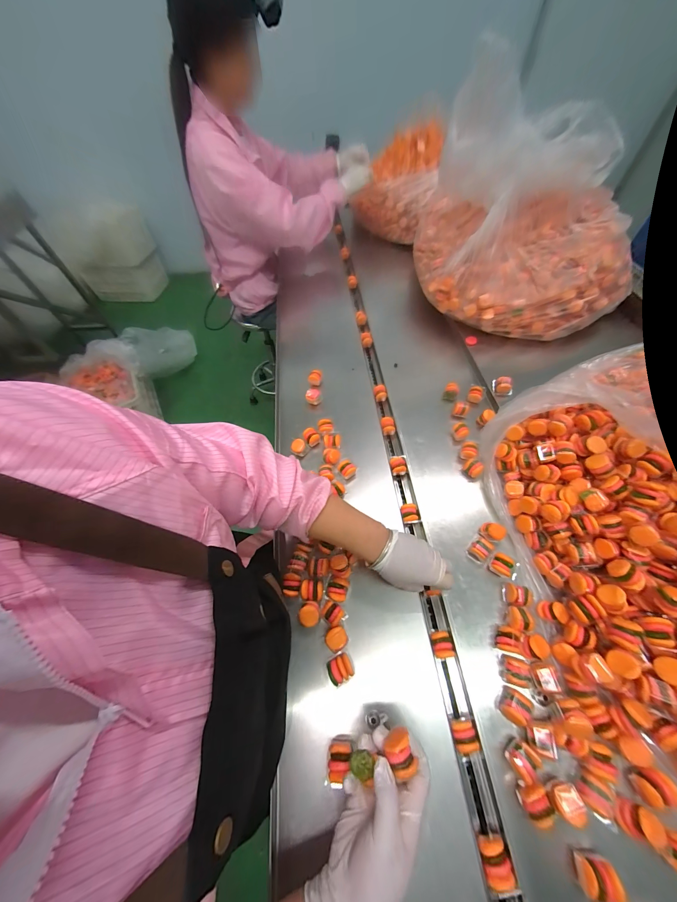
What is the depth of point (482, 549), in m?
0.466
